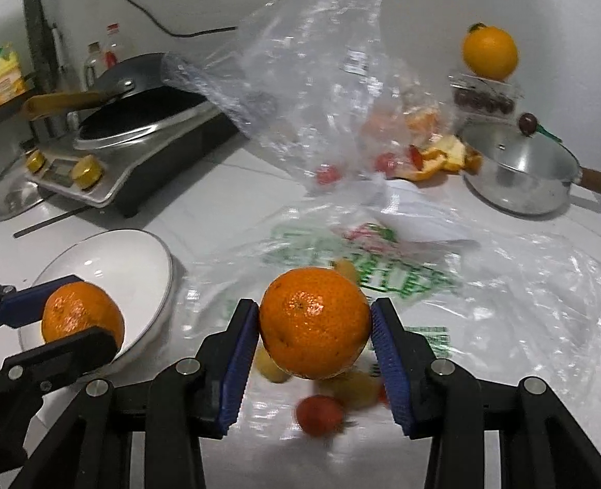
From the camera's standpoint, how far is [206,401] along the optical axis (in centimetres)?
7.3

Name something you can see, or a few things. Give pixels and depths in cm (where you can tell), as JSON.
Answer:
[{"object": "clear box", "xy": [484, 99]}, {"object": "lidded pot", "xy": [515, 174], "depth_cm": 28.6}, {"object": "printed plastic bag", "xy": [371, 267], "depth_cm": 28.0}]

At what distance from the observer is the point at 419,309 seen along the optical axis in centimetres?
24.2

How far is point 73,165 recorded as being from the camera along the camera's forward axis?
1.184 feet

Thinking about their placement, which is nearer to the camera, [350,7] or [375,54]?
[350,7]

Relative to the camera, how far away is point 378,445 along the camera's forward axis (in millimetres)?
165

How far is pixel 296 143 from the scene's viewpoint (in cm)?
38.9

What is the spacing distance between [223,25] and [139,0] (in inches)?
11.13

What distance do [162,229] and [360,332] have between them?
30.8cm

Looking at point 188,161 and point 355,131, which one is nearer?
point 355,131

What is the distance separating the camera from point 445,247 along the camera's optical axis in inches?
9.31

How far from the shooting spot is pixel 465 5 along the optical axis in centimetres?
40.2

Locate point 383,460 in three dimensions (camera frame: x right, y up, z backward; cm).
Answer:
(4.8, -13.3, -15.7)

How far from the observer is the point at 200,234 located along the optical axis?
0.341 metres

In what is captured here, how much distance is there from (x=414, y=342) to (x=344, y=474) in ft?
0.407

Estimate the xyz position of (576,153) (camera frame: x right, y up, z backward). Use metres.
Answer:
(0.601, 0.186, -0.476)

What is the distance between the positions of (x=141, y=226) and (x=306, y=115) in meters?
0.244
